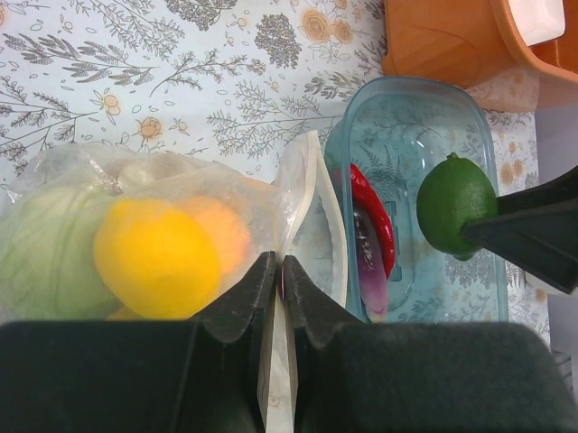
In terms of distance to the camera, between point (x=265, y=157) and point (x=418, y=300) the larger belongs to point (x=418, y=300).
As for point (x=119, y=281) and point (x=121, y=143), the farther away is point (x=121, y=143).
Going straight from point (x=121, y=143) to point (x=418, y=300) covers 41.7 cm.
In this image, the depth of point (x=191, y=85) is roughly 34.2 cm.
